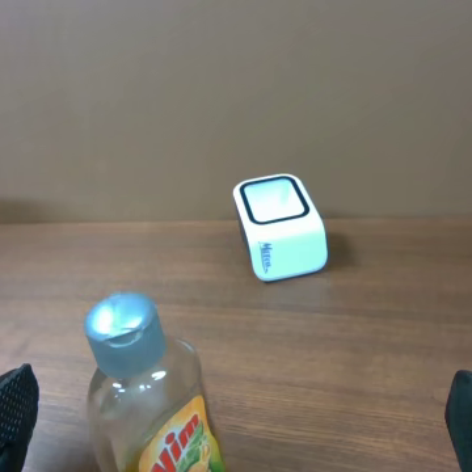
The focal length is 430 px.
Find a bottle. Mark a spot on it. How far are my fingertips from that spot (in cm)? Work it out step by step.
Where the fingertips would meet: at (241, 391), depth ≈ 9.5 cm
Bottle: at (151, 428), depth ≈ 18.6 cm
Ahead = object depth - fingertip depth = 18.6 - 9.5 = 9.1 cm
Right of the fingertips ≈ -4.0 cm
Down from the fingertips ≈ 5.0 cm
Total distance = √(ahead² + right² + down²) = √(9.1² + (-4.0)² + 5.0²) = 11.1 cm
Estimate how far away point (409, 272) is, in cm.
47.6
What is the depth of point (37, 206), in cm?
78.3
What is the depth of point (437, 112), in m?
0.53
